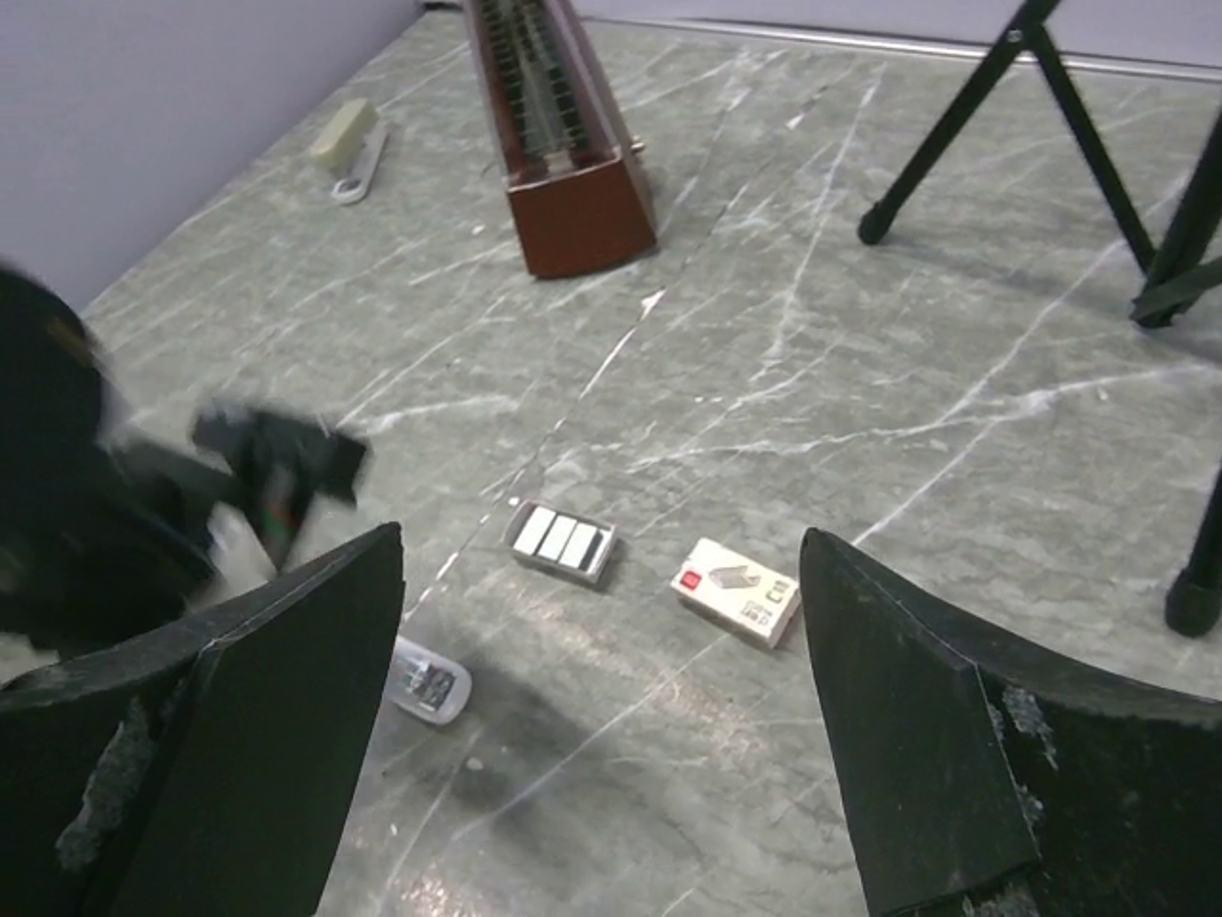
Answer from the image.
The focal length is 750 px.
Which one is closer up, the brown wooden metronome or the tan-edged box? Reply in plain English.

I'd say the tan-edged box.

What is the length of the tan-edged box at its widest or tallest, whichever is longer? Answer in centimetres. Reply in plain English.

I'd say 5.5 centimetres.

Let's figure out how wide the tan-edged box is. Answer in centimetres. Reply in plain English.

3.2 centimetres or so.

